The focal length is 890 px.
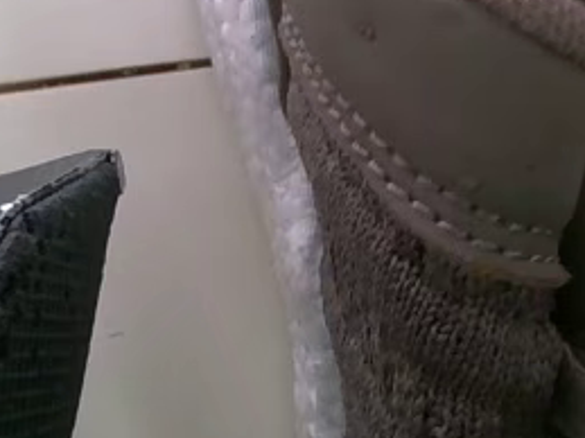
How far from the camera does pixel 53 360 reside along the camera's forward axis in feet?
0.273

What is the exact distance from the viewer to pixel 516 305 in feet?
0.270

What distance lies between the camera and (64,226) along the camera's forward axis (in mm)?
86

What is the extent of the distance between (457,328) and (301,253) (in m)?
0.055

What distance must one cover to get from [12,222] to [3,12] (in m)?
0.091

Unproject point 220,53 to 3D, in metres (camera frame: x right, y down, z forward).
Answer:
(-0.012, -0.028, 0.149)

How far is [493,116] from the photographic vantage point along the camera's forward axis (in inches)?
3.03

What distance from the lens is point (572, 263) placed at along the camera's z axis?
8.8cm

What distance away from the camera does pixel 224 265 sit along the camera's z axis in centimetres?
15.2

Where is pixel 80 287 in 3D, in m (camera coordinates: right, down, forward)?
(-0.021, 0.007, 0.091)

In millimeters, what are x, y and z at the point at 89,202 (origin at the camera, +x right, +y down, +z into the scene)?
(-20, -2, 92)

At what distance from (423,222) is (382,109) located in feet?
0.037

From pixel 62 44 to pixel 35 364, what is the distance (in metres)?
0.091

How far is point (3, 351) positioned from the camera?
7.3 centimetres

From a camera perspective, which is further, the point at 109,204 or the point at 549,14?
the point at 109,204

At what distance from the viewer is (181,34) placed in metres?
0.159

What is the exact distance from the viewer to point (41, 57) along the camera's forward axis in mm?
156

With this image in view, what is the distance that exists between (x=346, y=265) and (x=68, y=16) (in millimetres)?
89
